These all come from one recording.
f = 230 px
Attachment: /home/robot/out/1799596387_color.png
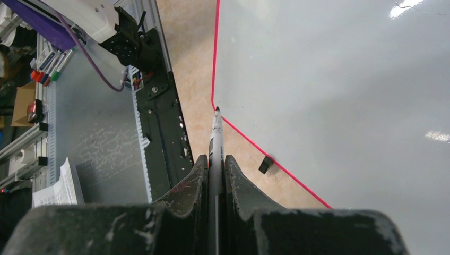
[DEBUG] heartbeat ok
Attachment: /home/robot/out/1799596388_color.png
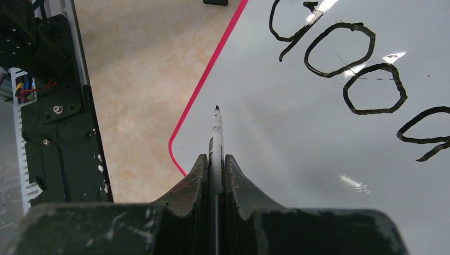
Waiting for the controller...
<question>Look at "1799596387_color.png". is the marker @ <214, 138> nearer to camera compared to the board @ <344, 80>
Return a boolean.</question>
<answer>true</answer>
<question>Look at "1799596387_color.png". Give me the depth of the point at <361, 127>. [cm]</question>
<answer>23.0</answer>
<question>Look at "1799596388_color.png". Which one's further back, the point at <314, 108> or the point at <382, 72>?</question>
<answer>point at <314, 108></answer>
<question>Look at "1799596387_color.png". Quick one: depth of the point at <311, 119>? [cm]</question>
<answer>27.6</answer>
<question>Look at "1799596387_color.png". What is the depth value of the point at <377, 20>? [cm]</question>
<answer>18.3</answer>
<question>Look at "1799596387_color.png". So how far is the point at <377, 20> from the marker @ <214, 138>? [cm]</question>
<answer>16.2</answer>
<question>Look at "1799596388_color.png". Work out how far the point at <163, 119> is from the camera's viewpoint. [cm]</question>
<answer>35.6</answer>
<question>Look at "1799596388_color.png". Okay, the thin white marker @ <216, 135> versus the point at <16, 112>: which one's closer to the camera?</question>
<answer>thin white marker @ <216, 135></answer>
